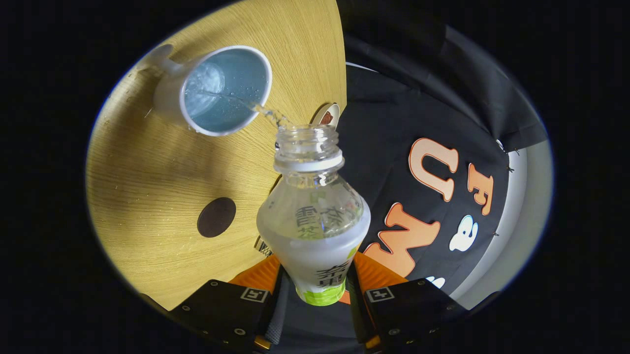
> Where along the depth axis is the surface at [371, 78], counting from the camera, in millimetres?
The surface at [371, 78] sits about 764 mm away.
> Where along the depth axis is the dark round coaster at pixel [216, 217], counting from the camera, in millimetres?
The dark round coaster at pixel [216, 217] sits about 312 mm away.
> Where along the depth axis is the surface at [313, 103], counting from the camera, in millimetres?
The surface at [313, 103] sits about 438 mm away.
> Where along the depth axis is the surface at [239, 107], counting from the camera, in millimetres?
The surface at [239, 107] sits about 139 mm away.
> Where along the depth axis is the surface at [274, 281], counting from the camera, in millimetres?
The surface at [274, 281] sits about 85 mm away.
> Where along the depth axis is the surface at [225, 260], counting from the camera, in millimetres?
The surface at [225, 260] sits about 407 mm away.
